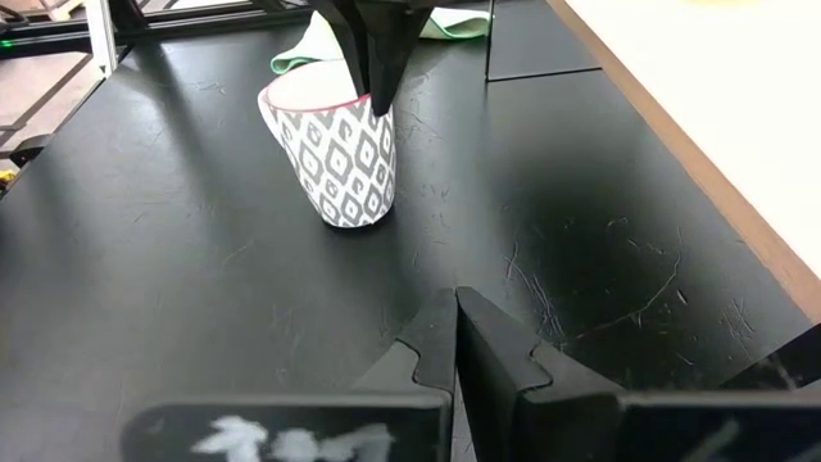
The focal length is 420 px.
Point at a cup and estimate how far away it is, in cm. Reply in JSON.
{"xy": [335, 140], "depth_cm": 26.9}
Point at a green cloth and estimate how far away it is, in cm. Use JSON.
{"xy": [454, 25], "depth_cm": 53.5}
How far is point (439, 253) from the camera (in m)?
0.307
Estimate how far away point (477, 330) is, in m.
0.077
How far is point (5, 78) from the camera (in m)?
2.590
